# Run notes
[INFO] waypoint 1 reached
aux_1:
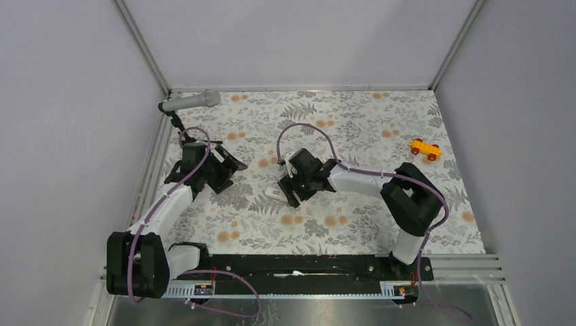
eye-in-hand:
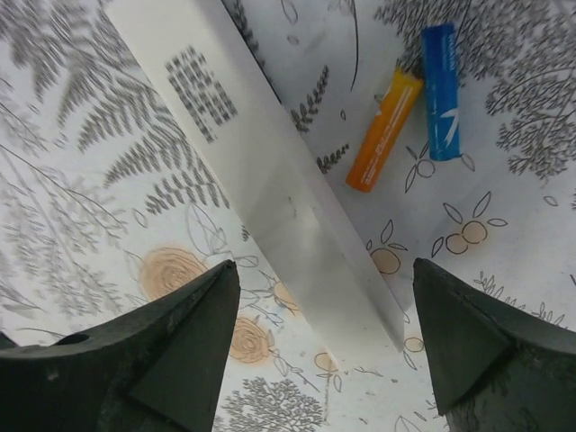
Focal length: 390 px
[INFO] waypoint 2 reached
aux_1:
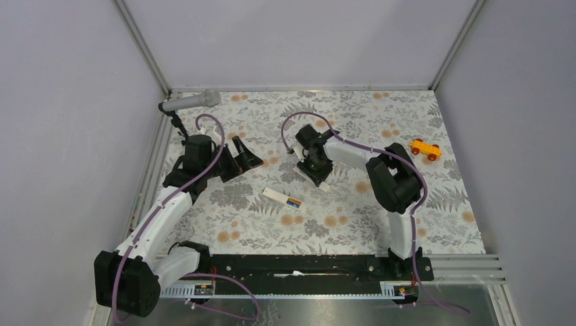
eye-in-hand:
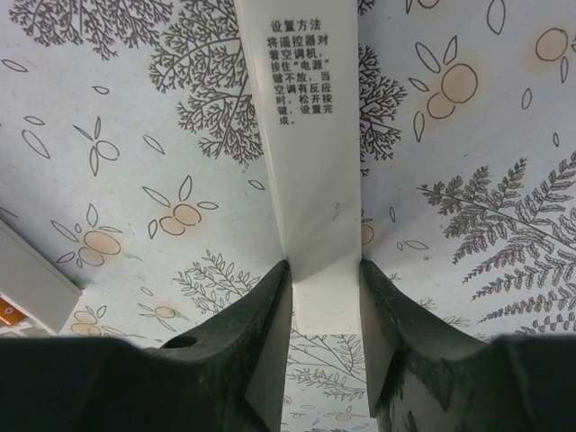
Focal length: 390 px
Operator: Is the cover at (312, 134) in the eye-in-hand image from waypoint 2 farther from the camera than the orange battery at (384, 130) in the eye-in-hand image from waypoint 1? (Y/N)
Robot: N
